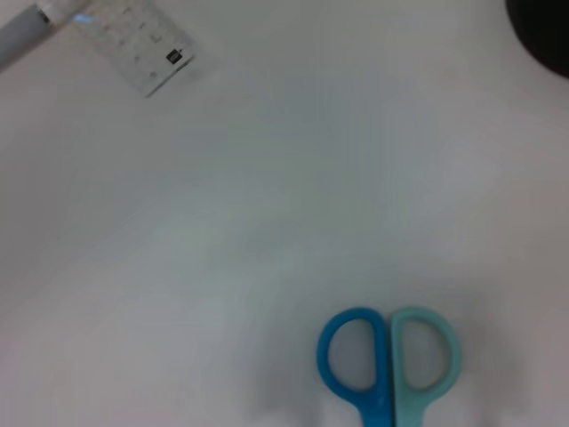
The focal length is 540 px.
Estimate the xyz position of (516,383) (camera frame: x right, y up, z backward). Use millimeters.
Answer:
(83, -62, -200)

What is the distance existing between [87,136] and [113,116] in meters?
0.01

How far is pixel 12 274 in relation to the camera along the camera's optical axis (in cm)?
21.4

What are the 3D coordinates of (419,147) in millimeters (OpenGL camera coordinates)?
(52, 27, -217)

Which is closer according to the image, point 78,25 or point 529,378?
point 529,378

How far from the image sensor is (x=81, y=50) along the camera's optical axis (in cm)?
22.9

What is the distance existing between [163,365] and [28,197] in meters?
0.09

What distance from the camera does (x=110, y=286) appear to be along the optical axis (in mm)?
211

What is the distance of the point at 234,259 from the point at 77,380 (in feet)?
0.24

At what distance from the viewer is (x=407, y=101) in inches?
8.67

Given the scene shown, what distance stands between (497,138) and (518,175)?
1.7 cm

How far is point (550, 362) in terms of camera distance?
20.1cm

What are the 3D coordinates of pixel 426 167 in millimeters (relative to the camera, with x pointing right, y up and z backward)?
(54, 19, -215)

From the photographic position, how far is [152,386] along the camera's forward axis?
0.670 ft

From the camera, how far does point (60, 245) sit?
0.705 ft

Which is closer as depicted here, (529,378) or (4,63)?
(529,378)

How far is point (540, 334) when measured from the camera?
0.666 feet

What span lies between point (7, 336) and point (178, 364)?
67 mm

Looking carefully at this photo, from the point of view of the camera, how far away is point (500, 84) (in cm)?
22.0

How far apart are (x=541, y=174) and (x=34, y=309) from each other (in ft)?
0.67
